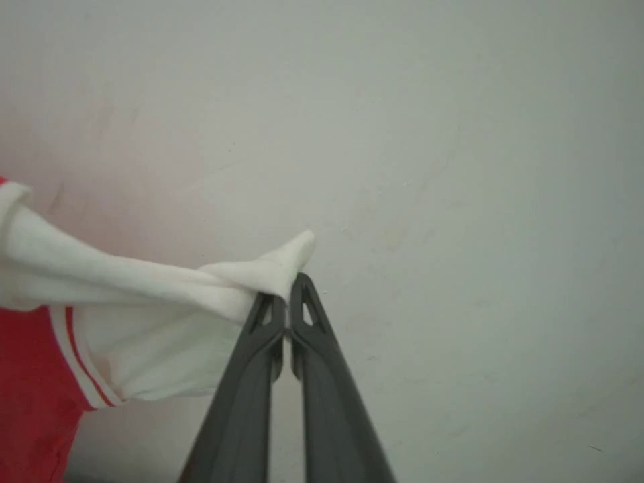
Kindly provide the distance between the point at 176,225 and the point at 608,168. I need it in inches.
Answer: 12.9
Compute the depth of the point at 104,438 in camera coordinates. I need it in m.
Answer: 0.349
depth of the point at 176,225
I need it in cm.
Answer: 24.1
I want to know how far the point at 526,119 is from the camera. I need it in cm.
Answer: 23.7
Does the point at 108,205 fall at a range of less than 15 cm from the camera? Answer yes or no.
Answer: no
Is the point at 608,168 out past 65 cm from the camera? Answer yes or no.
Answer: no
